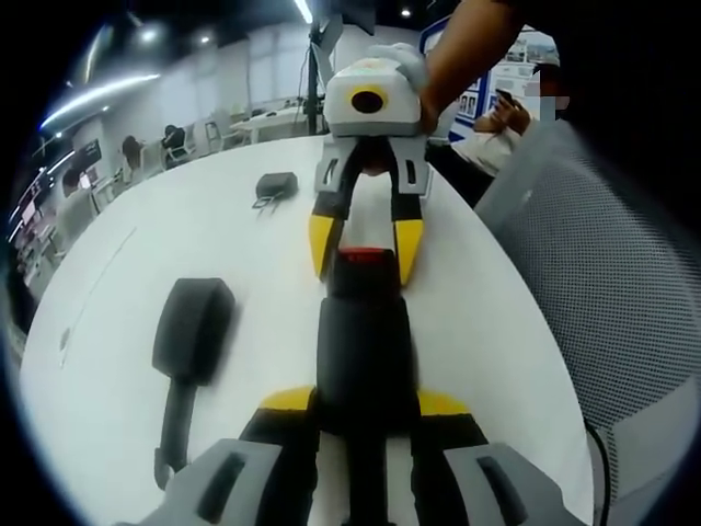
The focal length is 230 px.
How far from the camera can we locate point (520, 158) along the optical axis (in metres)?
0.21

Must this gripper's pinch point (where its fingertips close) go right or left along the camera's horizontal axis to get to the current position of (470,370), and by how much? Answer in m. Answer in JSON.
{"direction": "right", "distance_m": 0.069}

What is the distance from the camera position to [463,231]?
244mm

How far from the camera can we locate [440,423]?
0.07 metres

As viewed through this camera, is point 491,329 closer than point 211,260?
Yes

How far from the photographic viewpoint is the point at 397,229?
0.17 meters

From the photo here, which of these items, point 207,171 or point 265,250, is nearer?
point 265,250

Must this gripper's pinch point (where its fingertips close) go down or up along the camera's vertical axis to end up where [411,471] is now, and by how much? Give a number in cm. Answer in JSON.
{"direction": "down", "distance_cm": 4.1}

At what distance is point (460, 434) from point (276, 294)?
0.516ft

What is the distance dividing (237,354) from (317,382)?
0.07 m

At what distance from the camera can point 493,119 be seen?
69.2cm

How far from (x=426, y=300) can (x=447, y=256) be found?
0.06 metres

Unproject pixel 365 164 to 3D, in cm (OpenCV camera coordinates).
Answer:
(0.4, -11.9, 21.4)

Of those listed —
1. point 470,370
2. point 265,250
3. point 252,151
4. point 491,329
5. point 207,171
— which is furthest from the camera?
point 252,151

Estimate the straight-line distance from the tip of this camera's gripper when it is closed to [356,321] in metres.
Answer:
0.04

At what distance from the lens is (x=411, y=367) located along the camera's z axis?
109 millimetres

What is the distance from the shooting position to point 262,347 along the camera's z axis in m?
0.14

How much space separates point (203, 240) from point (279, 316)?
6.35 inches

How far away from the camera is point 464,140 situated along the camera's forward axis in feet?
2.89

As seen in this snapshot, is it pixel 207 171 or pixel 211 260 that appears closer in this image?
pixel 211 260

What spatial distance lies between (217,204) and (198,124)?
4702 mm

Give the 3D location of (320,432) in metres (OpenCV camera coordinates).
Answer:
(-0.022, 0.081, 0.106)

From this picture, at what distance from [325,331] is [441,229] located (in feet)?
0.61

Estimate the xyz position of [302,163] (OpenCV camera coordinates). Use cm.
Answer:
(-11.2, -23.0, 39.8)

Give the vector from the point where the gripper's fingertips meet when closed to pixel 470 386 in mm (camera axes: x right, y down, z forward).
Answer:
(67, 8, 11)

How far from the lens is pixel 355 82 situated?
12.4 centimetres

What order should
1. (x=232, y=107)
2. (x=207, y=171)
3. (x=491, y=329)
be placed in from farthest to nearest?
(x=232, y=107), (x=207, y=171), (x=491, y=329)
